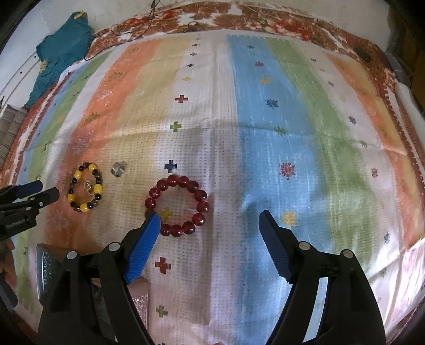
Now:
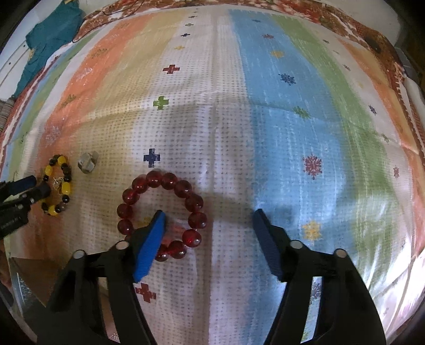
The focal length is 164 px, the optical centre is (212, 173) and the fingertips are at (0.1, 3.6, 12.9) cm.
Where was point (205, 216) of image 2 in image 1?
[208, 205]
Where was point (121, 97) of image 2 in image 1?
[143, 120]
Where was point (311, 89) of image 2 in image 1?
[291, 110]
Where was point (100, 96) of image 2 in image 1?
[123, 117]
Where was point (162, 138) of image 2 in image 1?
[178, 152]
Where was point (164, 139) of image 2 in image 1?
[179, 153]
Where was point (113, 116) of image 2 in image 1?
[138, 135]
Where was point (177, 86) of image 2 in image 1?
[186, 114]
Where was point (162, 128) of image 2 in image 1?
[177, 145]
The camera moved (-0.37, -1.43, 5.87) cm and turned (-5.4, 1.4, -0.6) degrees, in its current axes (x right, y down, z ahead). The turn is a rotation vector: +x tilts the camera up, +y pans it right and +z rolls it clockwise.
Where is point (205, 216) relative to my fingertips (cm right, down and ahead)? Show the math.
In image 1: (208, 205)
Lens distortion: small
With the camera's turn undone = (208, 205) rotated by (5.4, -1.4, 0.6) degrees = (204, 189)
Shift in y = 189 - 216 = -27 px
Pixels from centre = 189 - 173 = 16 px
Depth = (focal length * move down - pixels from centre * move ahead) / shift = (164 * (-1.43) - 16 * 5.87) / (-27) = (-234.52 - 93.92) / (-27) = -328.44 / (-27) = 12.2 cm
Right of the camera = (x - centre x) * depth / focal length = (205 - 212) * 12.2 / 164 = -0.5 cm
Down from the camera = (y - centre y) * depth / focal length = (216 - 173) * 12.2 / 164 = 3.2 cm
Offset = (right, down, depth) - fingertips = (-0.5, 3.2, 12.2) - (0.1, 3.6, 12.9) = (-0.6, -0.4, -0.7) cm
Would the fingertips close on that exact spot? yes
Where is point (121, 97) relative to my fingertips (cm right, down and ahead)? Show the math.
In image 1: (143, 120)
Lens distortion: too large to triangulate
Depth by eye ≈ 15.5 cm
Right of the camera ≈ -10.7 cm
Down from the camera ≈ -9.0 cm
Offset = (right, down, depth) - fingertips = (-10.7, -9.0, 15.5) - (0.1, 3.6, 12.9) = (-10.8, -12.6, 2.6) cm
Would the fingertips close on that exact spot? no
